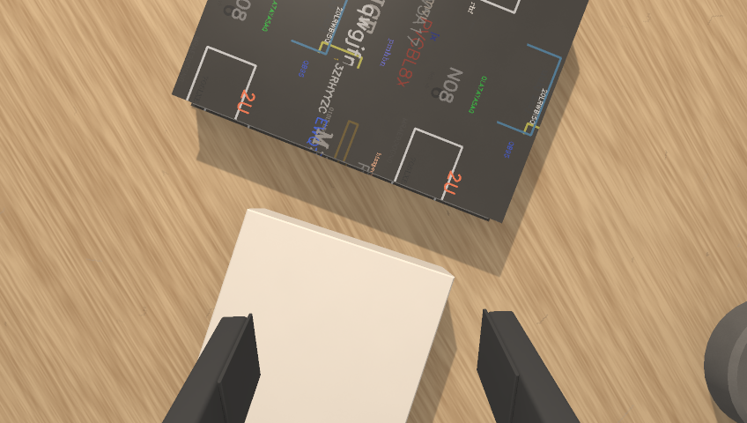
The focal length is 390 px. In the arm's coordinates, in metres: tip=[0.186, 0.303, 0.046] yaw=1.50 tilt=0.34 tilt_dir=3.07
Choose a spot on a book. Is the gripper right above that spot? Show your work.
Book: pixel (390, 85)
Spot straight below the gripper: (367, 278)
Offset right in the picture: about 0.015 m
Offset up in the picture: about 0.110 m
Picture right, in the arm's axes = (cos(yaw), sin(yaw)) = (cos(1.50), sin(1.50)) = (0.071, 0.997)
Picture up, in the arm's axes = (-sin(yaw), cos(yaw)) = (-0.997, 0.071)
Move = offset right * picture right + offset up * picture up = 0.015 * (0.071, 0.997) + 0.110 * (-0.997, 0.071) = (-0.109, 0.023) m
Target = tip + move = (0.186, 0.303) + (-0.109, 0.023) = (0.077, 0.326) m
Distance to move = sqrt((-0.109)^2 + 0.023^2) = 0.111 m
Lined up (within 0.02 m)? 0.111 >= 0.02, so no
